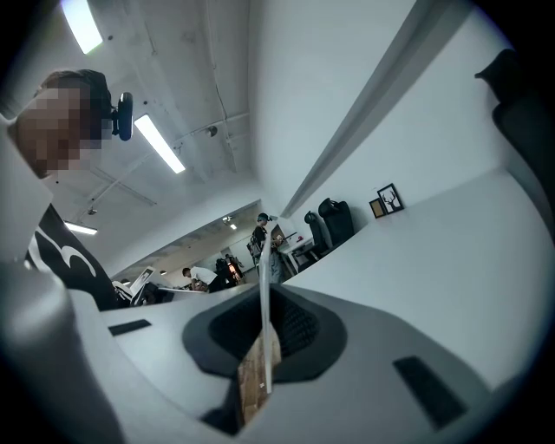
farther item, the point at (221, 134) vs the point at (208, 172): The point at (208, 172)
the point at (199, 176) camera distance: 2.77 metres
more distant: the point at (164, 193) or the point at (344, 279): The point at (164, 193)
